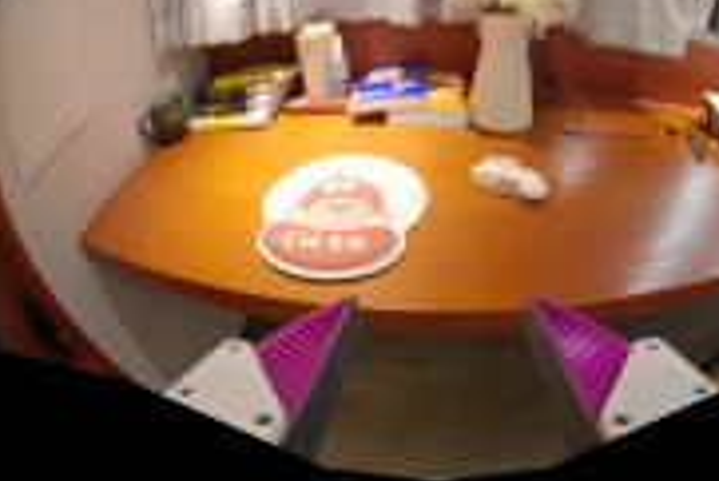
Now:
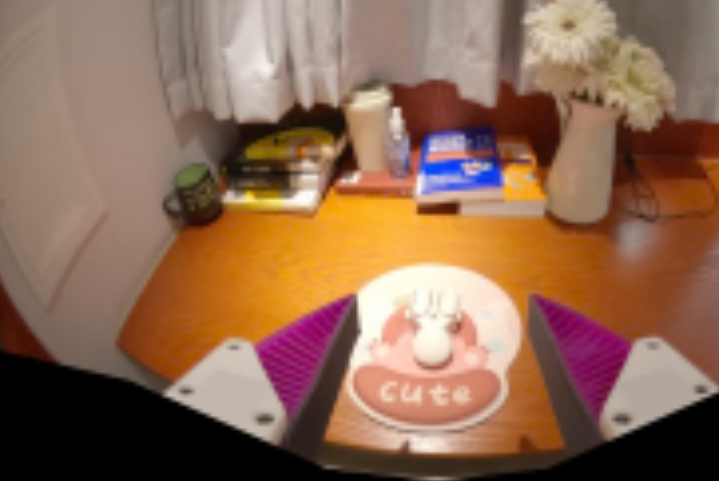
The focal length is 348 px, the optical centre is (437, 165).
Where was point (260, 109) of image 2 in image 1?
[225, 32]
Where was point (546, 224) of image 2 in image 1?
[467, 132]
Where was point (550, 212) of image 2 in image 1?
[471, 122]
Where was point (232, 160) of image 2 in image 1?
[200, 91]
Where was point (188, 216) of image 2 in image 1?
[158, 137]
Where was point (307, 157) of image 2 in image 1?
[262, 81]
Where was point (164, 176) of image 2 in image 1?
[142, 100]
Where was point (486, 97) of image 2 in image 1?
[408, 18]
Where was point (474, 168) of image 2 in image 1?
[403, 86]
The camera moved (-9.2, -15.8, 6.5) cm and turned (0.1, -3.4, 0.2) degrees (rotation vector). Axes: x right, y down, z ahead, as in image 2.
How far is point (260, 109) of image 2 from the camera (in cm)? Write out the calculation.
Same point in image 1: (225, 32)
Lens distortion: too large to triangulate
Depth: about 48.2 cm
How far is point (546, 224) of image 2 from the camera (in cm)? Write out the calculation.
Same point in image 1: (467, 132)
Lens distortion: small
Corrected for the turn = (467, 132) rotated by (-0.1, 3.4, -0.2) degrees = (488, 132)
Shift in y = 132 - 224 = -92 px
Pixels from centre = 132 - 165 = -33 px
Depth = (focal length * move down - pixels from centre * move ahead) / shift = (348 * (-15.8) - (-33) * 6.5) / (-92) = (-5498.4 - (-214.5)) / (-92) = -5283.9 / (-92) = 57.4 cm
